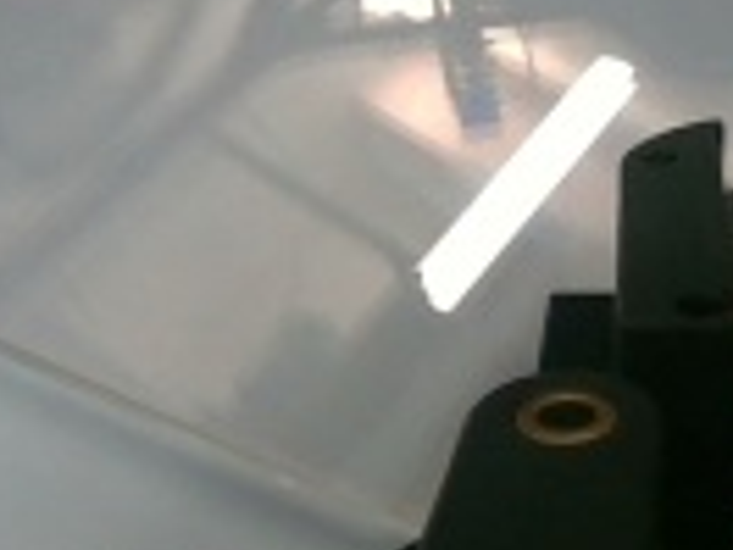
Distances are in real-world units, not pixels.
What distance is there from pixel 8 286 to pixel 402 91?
48 millimetres

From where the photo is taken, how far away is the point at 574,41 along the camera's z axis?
14.6 centimetres

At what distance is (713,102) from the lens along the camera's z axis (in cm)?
13.8

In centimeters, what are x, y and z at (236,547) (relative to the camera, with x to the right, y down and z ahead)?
(-1.1, 2.6, 12.2)

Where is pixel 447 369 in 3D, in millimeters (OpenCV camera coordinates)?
(9, 10, 127)

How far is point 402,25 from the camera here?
15.2 centimetres

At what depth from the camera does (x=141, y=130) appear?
0.149 metres

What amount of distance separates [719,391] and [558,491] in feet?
0.053

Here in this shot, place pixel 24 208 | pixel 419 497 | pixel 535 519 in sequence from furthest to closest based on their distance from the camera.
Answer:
1. pixel 24 208
2. pixel 419 497
3. pixel 535 519

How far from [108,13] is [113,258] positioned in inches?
1.42

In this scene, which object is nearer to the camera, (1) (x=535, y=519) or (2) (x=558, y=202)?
(1) (x=535, y=519)

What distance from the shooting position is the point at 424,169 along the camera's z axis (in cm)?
14.0

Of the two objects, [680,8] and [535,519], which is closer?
[535,519]

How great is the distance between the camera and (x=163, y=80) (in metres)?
0.152

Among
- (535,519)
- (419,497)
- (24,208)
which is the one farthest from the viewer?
(24,208)

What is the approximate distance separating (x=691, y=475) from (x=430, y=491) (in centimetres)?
4.6

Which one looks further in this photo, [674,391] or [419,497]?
[419,497]

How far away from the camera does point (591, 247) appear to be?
0.132m

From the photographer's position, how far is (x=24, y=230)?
0.474ft

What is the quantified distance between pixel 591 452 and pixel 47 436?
0.249 ft

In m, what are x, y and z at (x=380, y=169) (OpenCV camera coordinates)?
(0.002, -0.012, 0.141)

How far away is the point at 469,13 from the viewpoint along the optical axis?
151mm

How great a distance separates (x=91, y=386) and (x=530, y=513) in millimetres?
76
